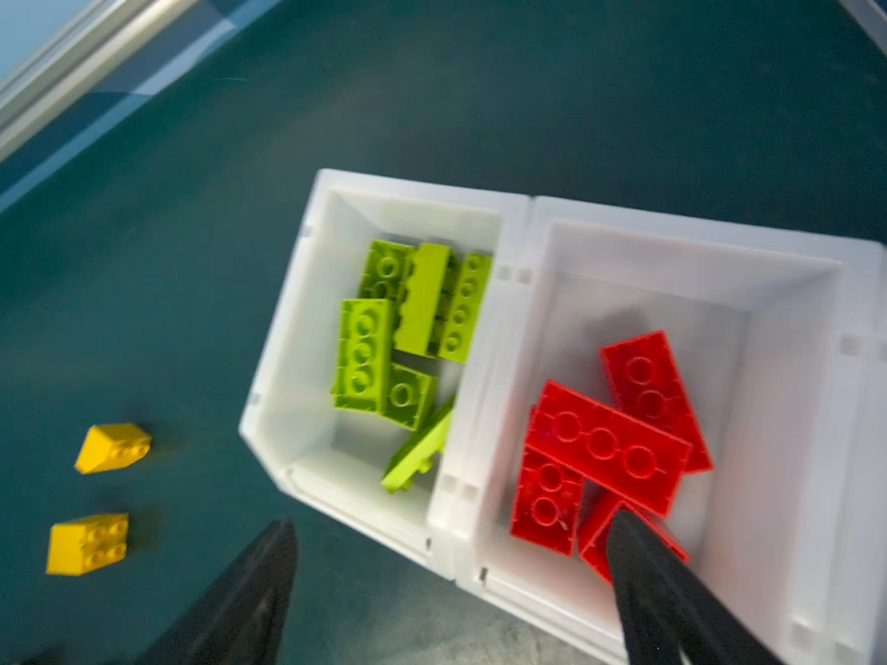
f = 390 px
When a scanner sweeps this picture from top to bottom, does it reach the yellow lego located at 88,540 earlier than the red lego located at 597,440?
no

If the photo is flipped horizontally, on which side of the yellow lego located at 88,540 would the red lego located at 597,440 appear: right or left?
left

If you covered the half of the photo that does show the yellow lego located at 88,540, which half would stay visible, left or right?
right

